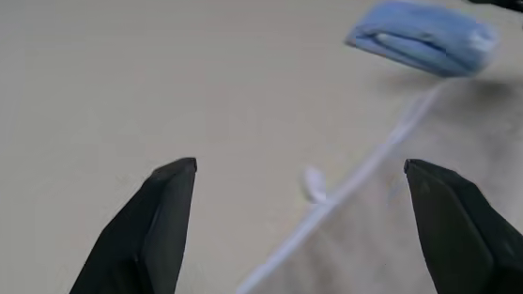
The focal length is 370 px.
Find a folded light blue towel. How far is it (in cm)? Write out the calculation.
Position in the image: (424, 36)
Opposite edges: (364, 16), (488, 56)
Apparent span = √((488 - 364)² + (56 - 16)²) = 130 px
Real span ≈ 17.2 cm
Distance from the camera = focal length · real span / apparent span = 370 · 17.2 / 130 = 49.0 cm
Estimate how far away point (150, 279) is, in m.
0.08
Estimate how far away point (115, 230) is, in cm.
7.9
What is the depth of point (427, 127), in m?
0.39
